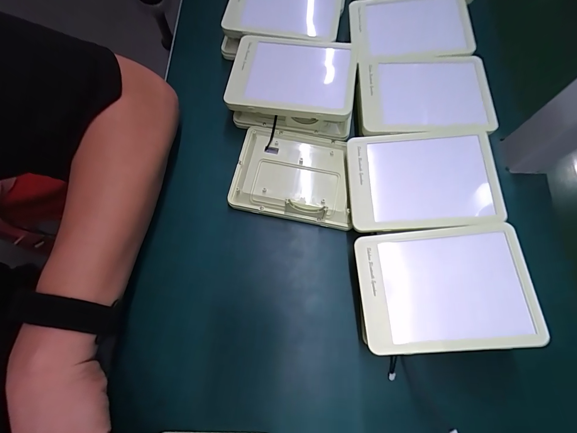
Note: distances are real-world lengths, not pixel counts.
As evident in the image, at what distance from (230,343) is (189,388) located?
4.9 cm

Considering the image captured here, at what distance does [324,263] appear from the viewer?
0.981ft

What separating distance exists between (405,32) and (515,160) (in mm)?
259

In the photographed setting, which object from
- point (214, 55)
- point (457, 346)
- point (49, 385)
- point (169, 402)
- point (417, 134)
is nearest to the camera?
point (49, 385)

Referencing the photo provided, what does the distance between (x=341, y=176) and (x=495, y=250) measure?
154mm

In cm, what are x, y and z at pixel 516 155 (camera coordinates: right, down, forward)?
(24.7, -6.6, 31.9)

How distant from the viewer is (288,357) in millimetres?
277

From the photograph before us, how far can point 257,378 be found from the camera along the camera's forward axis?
272 millimetres

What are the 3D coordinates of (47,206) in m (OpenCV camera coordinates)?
(-0.502, -0.021, 0.633)

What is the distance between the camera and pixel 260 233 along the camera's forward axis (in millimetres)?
312

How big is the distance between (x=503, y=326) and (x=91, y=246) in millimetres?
353

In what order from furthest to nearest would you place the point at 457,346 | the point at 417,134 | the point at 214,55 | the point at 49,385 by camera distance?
the point at 214,55, the point at 417,134, the point at 457,346, the point at 49,385

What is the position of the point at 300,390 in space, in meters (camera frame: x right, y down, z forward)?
(0.011, 0.155, 0.268)

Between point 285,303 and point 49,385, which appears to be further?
point 285,303

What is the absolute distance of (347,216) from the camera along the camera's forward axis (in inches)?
11.89

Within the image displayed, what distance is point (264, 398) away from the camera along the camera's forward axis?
26.6cm

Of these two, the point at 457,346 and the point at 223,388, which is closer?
the point at 457,346

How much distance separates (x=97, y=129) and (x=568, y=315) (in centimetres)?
50.2

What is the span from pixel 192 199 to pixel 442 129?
0.266m

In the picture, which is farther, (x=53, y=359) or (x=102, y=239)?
(x=102, y=239)

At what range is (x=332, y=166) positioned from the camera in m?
0.317

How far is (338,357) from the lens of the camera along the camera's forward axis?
0.276 m

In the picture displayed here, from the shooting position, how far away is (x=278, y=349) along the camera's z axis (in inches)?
11.00
